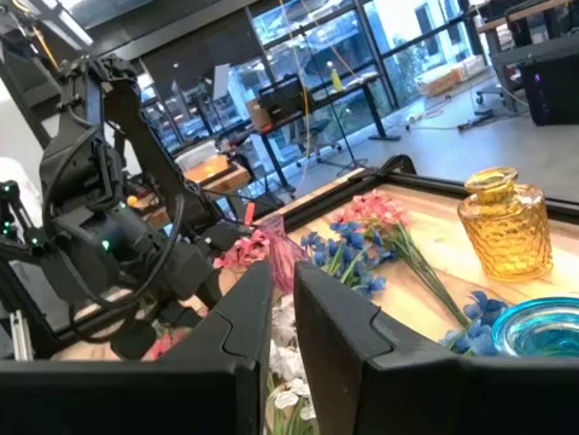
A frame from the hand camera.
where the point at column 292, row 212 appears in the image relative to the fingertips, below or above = above
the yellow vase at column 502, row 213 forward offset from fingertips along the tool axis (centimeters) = 23.5
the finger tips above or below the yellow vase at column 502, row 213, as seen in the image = below
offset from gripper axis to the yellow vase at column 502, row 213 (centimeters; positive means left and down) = -21.6, 6.8
